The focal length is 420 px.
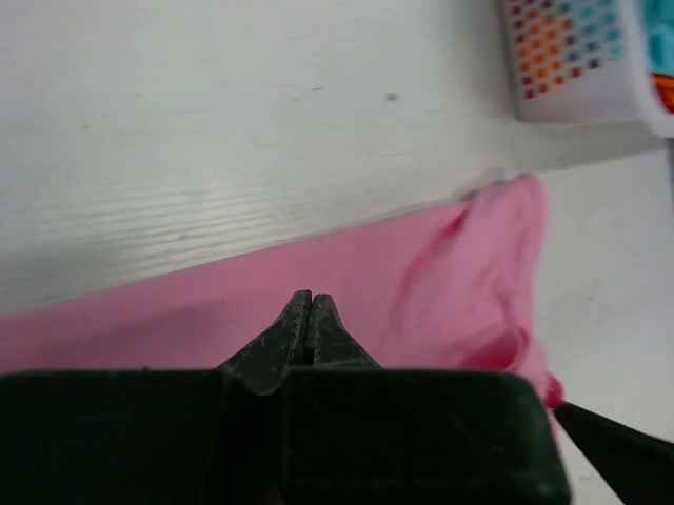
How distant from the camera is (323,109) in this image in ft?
0.810

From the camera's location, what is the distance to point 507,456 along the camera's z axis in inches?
1.20

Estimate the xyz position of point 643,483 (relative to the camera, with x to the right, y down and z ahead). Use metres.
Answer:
(0.144, 0.104, 0.188)

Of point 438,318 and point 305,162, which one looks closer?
point 305,162

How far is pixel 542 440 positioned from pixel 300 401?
19 millimetres

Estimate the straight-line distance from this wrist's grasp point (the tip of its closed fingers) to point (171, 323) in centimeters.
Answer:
8.9

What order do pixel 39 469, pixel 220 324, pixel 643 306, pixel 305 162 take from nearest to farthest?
pixel 39 469 → pixel 220 324 → pixel 305 162 → pixel 643 306

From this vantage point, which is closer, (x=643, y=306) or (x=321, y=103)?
(x=321, y=103)

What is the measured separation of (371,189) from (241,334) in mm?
119

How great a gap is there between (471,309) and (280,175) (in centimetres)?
16.1

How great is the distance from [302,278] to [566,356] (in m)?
0.267

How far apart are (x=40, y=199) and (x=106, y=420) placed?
0.185 meters

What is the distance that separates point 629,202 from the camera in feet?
1.370

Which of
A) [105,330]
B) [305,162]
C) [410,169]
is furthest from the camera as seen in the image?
[410,169]

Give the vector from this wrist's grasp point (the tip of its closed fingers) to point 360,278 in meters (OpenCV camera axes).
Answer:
(0.025, -0.003, 0.104)

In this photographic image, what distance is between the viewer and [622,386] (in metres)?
0.403

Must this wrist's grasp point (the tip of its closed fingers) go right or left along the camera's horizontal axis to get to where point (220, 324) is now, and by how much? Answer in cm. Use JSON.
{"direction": "left", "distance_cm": 5.0}

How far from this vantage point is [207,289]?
0.685 ft

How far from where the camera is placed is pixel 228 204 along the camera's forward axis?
218 mm

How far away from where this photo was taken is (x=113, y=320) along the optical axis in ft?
0.618

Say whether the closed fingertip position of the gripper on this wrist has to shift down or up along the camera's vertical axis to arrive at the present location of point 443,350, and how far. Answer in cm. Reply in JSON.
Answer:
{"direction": "down", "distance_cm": 4.9}

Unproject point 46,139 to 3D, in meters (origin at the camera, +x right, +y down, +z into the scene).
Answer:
(-0.124, -0.051, 0.179)

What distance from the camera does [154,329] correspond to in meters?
0.197

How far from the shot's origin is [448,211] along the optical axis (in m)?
0.279

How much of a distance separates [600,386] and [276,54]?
0.401 m

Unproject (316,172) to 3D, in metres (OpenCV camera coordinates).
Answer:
(-0.007, -0.050, 0.244)

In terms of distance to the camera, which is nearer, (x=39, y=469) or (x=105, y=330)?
(x=39, y=469)
